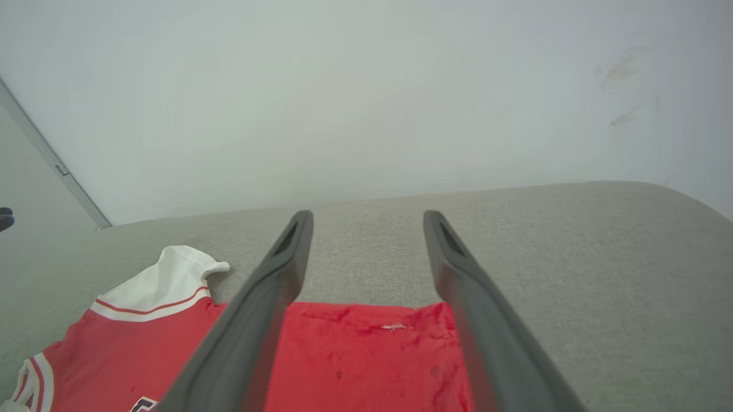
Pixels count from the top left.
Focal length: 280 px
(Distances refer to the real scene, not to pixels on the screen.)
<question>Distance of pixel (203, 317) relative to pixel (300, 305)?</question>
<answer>10.6 centimetres</answer>
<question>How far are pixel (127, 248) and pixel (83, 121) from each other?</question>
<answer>50.2 centimetres</answer>
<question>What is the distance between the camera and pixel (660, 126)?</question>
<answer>48.3 centimetres</answer>
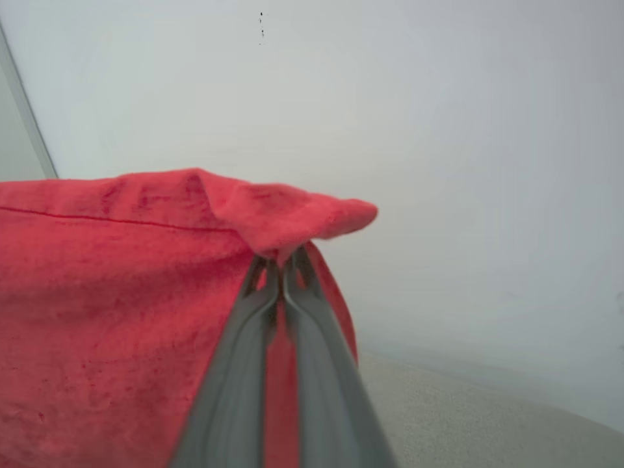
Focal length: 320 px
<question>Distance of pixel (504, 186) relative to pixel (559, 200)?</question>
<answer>7.7 centimetres</answer>
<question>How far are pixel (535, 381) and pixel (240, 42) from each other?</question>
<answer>82.8 centimetres</answer>
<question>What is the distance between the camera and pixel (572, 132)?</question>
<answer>45.6 centimetres</answer>
